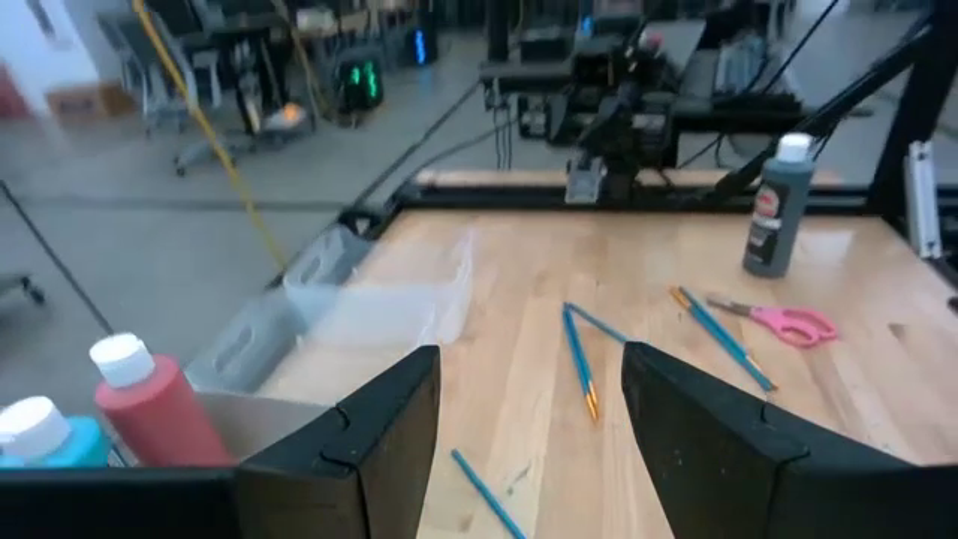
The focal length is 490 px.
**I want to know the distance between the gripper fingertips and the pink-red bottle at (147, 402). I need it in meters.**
0.308

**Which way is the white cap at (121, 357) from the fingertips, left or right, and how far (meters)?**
left: 0.238

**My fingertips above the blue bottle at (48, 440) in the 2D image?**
yes

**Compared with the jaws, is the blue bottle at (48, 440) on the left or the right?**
left

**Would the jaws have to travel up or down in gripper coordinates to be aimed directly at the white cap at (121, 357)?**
down

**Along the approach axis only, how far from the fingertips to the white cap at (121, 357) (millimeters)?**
168

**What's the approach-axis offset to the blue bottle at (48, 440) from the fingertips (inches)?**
4.8

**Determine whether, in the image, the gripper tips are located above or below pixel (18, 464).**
above

